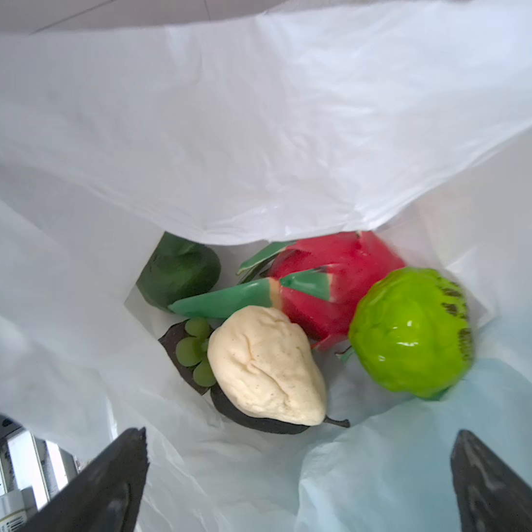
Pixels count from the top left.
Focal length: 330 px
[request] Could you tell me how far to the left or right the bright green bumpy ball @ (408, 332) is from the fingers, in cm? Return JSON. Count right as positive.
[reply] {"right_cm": 6.6}
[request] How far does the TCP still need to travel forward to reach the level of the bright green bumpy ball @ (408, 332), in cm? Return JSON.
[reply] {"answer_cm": 9.4}
